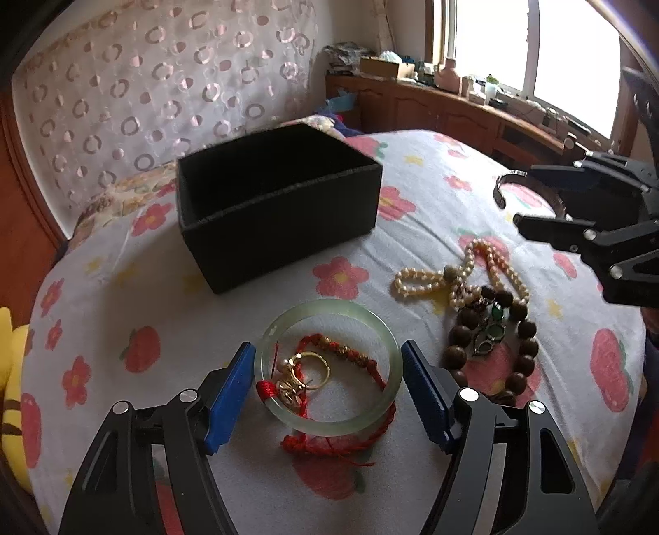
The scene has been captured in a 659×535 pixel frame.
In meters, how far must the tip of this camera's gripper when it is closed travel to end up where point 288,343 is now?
0.022

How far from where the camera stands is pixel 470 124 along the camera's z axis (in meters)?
0.986

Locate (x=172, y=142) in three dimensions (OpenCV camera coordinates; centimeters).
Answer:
(-115.8, -102.2, 140.8)

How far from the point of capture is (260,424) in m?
0.106

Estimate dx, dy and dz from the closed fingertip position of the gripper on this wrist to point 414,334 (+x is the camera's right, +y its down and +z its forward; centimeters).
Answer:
(4.9, -0.4, 0.6)

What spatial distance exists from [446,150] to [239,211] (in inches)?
13.29

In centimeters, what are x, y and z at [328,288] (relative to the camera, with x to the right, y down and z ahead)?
(0.0, 0.5, 15.9)

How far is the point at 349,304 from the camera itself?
0.139m

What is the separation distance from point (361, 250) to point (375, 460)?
0.135m

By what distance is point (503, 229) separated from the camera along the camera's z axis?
0.198 m

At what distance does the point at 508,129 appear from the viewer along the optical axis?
2.715 feet

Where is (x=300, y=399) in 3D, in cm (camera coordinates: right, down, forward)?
(-1.3, 5.7, 11.1)

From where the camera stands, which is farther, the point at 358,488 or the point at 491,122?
the point at 491,122

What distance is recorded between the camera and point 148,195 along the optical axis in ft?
2.614

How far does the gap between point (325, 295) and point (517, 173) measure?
0.562 ft

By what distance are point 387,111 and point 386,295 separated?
5.680 feet

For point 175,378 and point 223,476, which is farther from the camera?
point 175,378

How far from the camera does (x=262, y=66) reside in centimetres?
135.2

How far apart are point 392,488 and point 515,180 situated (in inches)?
8.43

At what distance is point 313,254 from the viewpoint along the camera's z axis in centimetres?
17.7

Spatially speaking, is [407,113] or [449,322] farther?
[407,113]

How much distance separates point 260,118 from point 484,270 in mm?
2080

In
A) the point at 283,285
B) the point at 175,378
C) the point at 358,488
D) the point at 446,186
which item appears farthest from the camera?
the point at 446,186

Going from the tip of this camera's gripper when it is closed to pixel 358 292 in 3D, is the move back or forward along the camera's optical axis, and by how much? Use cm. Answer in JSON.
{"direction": "forward", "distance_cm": 2.6}

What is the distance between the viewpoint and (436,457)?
9.2 centimetres

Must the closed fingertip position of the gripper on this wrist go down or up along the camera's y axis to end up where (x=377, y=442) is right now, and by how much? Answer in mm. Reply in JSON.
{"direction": "down", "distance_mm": 42}

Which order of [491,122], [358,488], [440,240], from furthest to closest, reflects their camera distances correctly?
1. [491,122]
2. [440,240]
3. [358,488]
